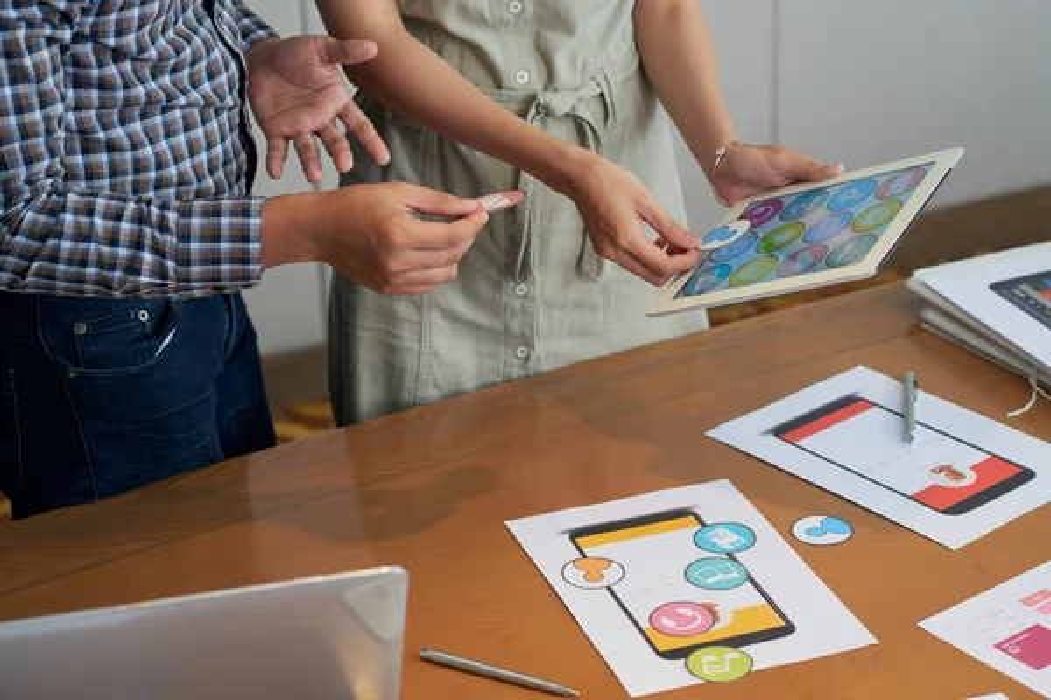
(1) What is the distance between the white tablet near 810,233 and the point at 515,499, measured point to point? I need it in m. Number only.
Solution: 0.30
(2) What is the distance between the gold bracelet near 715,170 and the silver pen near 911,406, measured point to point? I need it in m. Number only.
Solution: 0.28
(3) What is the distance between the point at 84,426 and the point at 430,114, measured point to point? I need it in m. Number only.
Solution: 0.38
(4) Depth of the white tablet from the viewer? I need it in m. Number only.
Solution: 1.53
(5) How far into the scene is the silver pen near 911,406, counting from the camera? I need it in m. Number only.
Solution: 1.56
